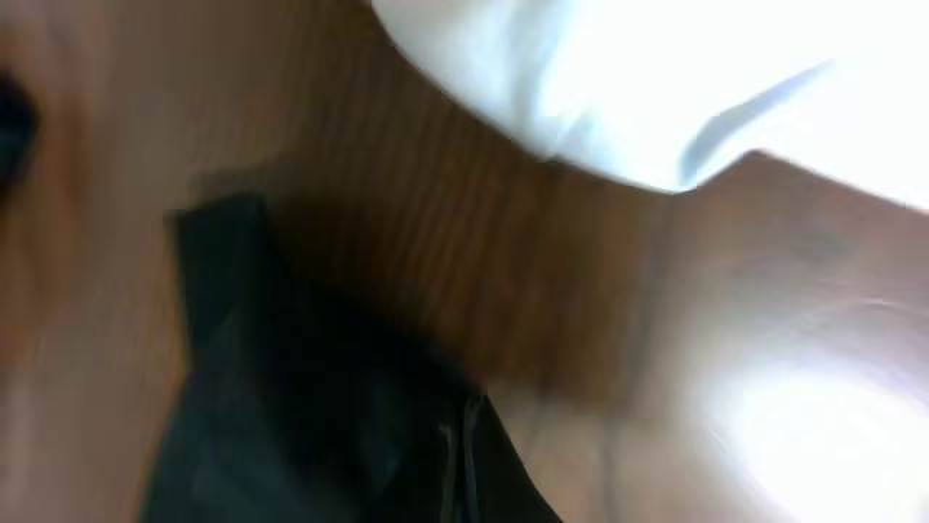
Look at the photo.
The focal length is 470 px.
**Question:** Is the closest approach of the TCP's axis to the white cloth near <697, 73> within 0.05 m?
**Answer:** No

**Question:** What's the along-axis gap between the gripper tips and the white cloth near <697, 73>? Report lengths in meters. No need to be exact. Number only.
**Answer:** 0.02

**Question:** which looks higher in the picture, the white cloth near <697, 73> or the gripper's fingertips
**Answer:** The white cloth near <697, 73>

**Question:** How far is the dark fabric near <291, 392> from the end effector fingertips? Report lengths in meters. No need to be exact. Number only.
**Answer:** 0.06

